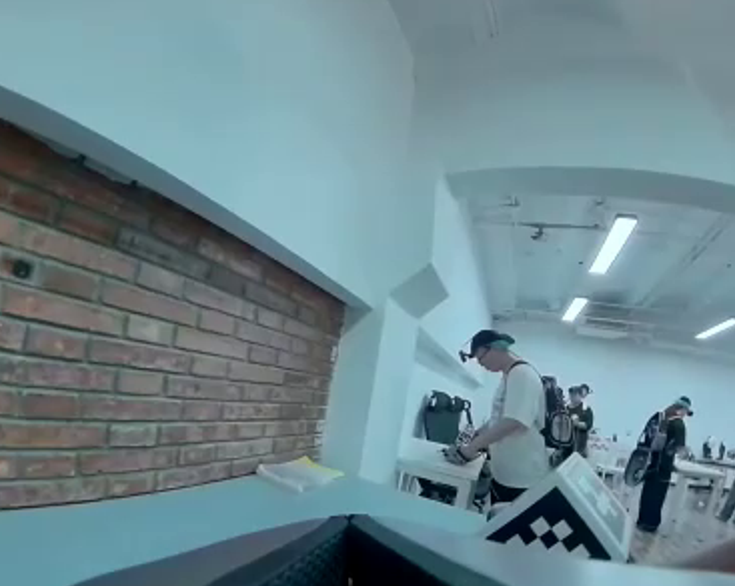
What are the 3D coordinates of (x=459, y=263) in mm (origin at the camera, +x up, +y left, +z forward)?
(297, -862, 2868)

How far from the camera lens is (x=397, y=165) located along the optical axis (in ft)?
4.84

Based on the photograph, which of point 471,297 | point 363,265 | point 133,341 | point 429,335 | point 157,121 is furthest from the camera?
point 471,297

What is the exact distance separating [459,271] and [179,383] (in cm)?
265.9

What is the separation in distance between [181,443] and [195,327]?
29.8cm

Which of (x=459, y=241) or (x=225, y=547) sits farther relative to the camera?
(x=459, y=241)

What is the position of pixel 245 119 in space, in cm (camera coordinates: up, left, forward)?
(42.1, 27.3, 66.4)

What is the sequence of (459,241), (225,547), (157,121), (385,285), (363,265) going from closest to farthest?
(225,547) < (157,121) < (363,265) < (385,285) < (459,241)

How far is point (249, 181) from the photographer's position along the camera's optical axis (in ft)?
2.23

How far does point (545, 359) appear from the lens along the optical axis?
4.76 m

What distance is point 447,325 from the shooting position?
2468 mm

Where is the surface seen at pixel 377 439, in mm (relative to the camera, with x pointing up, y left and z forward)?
(-613, -50, 1175)

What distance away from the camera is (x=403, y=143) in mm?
1554

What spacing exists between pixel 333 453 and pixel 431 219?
41.64 inches

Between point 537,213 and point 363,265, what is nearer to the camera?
point 363,265

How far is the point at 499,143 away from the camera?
1.40m

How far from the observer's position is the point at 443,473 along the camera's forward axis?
4.225 feet

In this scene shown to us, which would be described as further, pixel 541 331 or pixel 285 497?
pixel 541 331

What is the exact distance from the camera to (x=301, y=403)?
3.411 feet

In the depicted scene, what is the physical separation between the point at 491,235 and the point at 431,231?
2.65 m

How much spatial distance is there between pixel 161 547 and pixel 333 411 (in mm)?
875

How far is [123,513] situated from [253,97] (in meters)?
0.98

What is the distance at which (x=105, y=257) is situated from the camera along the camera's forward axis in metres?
0.50
